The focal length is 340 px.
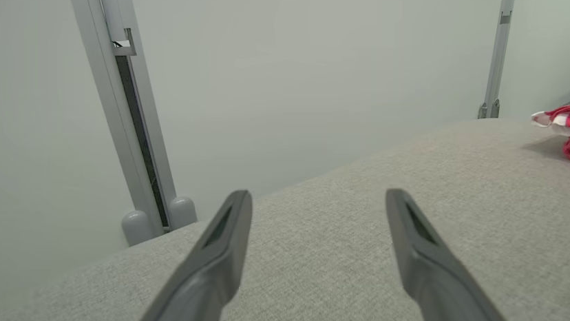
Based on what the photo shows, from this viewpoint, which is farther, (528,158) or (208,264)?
(528,158)

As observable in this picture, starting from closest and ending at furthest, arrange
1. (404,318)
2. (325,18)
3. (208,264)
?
(208,264) → (404,318) → (325,18)

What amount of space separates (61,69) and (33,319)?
360 mm

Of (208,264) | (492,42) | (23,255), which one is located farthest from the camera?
(492,42)

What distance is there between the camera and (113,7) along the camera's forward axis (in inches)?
18.58

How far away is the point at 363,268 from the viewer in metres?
0.19

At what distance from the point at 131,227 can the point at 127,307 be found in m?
0.40

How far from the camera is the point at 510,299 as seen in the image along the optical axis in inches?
6.18

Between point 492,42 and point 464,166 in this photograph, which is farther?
point 492,42

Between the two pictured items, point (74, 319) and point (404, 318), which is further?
point (74, 319)

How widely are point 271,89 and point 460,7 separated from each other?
1.895 feet

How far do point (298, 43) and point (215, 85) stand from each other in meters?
0.17

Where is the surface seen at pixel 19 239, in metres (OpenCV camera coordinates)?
(-0.359, 0.108, 0.489)

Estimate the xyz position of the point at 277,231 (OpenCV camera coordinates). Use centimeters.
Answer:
(-0.5, 5.2, 25.0)

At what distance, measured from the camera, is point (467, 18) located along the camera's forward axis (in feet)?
2.82

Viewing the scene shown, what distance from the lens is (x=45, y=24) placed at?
1.440 ft

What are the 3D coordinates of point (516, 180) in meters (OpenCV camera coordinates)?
(0.207, 0.017, 0.279)

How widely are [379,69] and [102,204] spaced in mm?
594

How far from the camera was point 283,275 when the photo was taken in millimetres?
201

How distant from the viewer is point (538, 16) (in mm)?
955

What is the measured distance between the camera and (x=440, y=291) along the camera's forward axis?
6.7 centimetres

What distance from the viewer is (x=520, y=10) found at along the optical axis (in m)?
0.94

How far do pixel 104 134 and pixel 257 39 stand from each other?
275 mm
